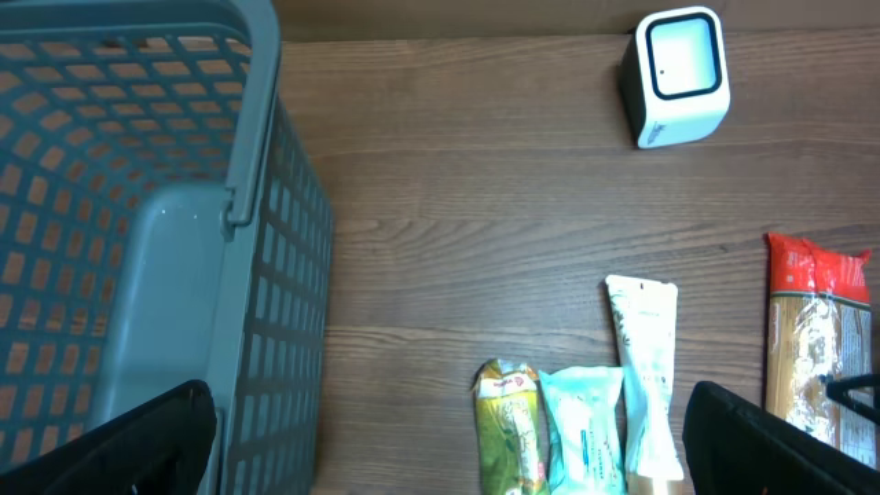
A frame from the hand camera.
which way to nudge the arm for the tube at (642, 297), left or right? right
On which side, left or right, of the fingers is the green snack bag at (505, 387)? right
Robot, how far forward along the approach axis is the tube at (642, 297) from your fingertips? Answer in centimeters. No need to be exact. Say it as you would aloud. thirty-two centimetres
